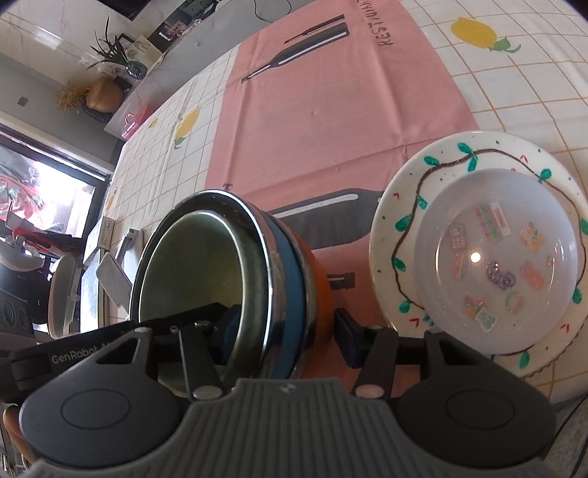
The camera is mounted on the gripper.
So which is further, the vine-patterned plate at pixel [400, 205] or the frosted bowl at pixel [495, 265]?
the vine-patterned plate

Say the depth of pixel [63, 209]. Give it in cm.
237.6 cm

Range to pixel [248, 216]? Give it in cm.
12.2 cm

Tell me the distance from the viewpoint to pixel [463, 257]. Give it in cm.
13.1 cm

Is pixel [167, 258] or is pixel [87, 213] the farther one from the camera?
pixel [87, 213]

